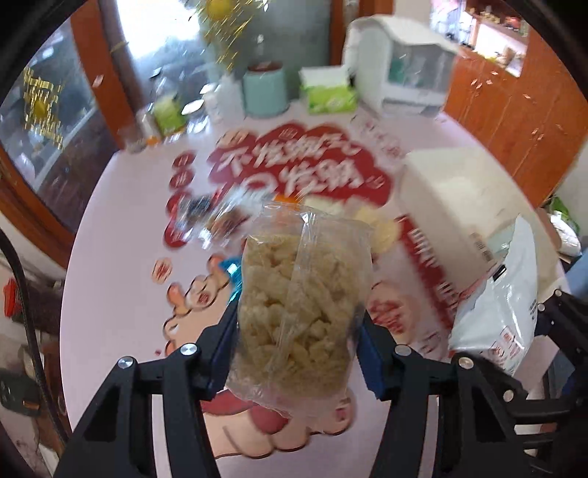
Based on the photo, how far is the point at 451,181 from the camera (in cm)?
37.1

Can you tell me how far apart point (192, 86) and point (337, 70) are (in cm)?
39.0

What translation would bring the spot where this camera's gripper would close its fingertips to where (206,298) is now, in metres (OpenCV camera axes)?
(-0.114, 0.031, 0.152)

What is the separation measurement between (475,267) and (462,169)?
0.28 meters

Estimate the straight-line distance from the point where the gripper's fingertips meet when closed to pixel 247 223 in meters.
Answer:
0.22

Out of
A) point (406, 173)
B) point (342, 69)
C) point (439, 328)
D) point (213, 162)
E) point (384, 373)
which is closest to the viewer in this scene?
point (384, 373)

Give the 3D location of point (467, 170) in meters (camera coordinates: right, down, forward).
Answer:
(0.377, -0.168, 0.357)

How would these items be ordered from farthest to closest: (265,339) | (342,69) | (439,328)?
(342,69), (439,328), (265,339)

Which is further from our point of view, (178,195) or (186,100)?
(186,100)

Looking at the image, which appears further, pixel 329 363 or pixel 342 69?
pixel 342 69

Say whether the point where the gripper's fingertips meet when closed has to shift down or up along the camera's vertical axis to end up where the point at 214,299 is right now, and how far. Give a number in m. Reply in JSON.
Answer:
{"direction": "down", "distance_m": 0.032}

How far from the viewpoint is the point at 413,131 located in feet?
1.55

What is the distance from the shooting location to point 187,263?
0.31 metres

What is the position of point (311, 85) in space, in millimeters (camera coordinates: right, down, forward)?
(48, -415, 462)

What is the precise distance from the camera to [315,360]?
0.09m

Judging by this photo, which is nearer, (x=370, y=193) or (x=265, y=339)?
(x=265, y=339)

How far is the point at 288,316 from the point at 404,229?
0.996ft

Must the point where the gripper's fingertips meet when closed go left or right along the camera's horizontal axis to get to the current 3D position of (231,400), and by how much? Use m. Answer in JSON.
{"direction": "left", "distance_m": 0.072}

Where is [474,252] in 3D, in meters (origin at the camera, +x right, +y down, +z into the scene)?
(0.219, 0.005, 0.206)

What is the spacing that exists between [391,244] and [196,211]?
0.31 m

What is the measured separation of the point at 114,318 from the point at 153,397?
0.462 feet

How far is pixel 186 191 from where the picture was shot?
382 mm

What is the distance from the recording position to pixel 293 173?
39.0 centimetres

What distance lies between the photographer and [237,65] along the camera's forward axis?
44.5 centimetres

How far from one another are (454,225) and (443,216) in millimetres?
23

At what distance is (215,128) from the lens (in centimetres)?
49.0

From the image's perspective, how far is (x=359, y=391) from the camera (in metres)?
0.22
